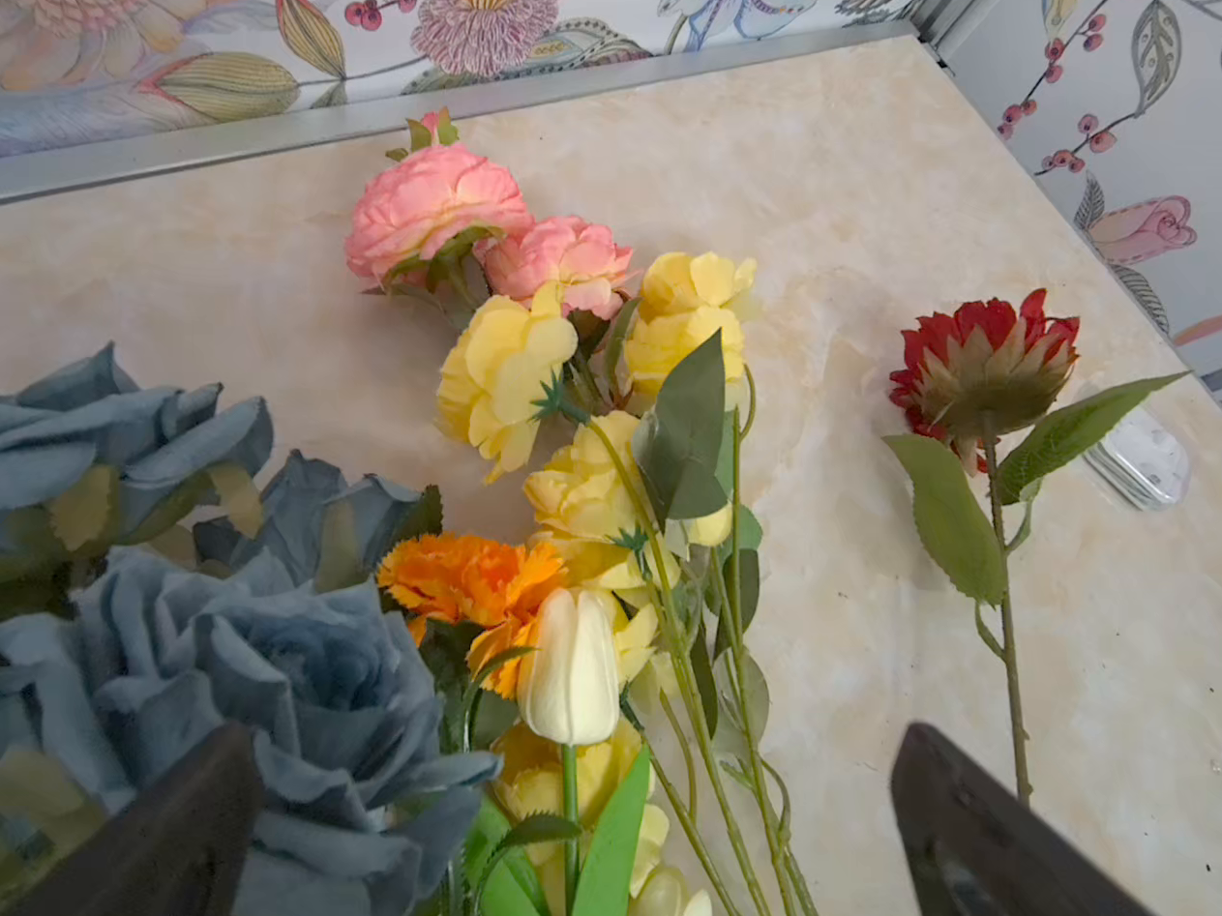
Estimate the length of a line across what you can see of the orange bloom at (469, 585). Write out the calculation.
Real size ~ 4.8 cm
Edge pixels: (397, 546), (535, 622)
Size in pixels = sqrt((535 - 397)**2 + (622 - 546)**2) = 158 px
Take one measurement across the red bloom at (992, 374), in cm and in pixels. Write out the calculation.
Real size ~ 6.5 cm
Edge pixels: (956, 312), (1023, 426)
Size in pixels = sqrt((1023 - 956)**2 + (426 - 312)**2) = 132 px
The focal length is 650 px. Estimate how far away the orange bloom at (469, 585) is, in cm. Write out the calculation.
Depth = focal length * real size / size in pixels = 650 * 4.8 / 158 = 19.7 cm
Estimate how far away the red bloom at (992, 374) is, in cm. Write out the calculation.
Depth = focal length * real size / size in pixels = 650 * 6.5 / 132 = 32.0 cm
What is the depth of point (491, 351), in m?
0.206
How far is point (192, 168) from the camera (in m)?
0.307
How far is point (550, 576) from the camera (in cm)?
21.2
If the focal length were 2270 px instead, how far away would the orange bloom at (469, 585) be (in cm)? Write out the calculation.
Depth = focal length * real size / size in pixels = 2270 * 4.8 / 158 = 69.0 cm
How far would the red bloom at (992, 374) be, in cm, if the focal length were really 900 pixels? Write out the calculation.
Depth = focal length * real size / size in pixels = 900 * 6.5 / 132 = 44.3 cm
